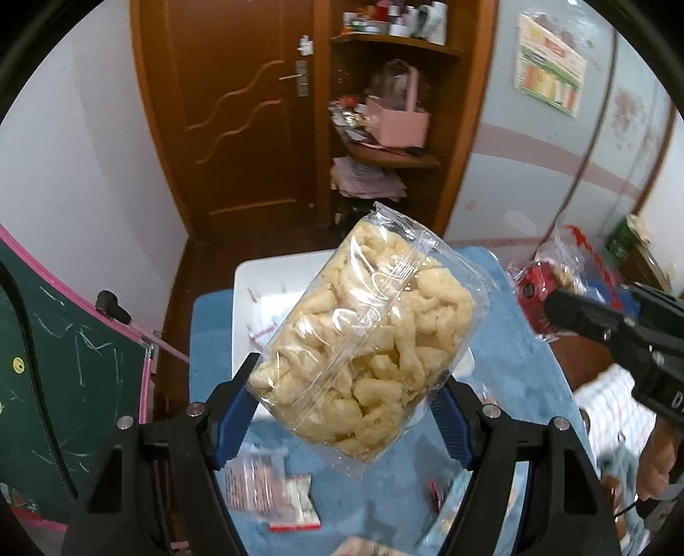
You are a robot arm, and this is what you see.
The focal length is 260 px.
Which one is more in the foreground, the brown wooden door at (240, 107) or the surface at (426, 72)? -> surface at (426, 72)
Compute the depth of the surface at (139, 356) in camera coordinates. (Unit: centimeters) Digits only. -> 49.3
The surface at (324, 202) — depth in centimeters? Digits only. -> 150.2
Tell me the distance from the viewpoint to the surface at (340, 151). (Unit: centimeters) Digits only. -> 125.6
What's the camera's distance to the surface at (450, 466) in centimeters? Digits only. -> 29.8
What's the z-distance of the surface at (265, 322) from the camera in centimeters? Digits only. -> 44.2
